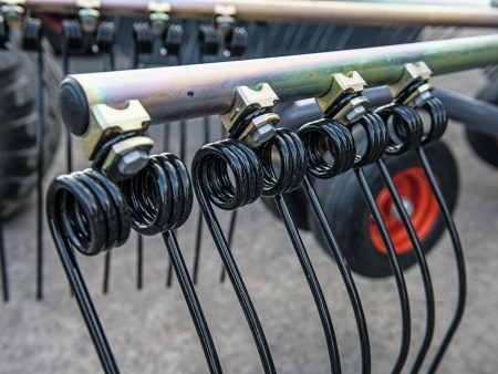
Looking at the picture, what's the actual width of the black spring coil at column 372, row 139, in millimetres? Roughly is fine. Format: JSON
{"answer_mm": 53}
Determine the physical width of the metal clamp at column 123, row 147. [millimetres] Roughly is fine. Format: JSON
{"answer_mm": 58}
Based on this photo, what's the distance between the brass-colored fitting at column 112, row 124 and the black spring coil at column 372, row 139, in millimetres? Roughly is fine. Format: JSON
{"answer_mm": 303}
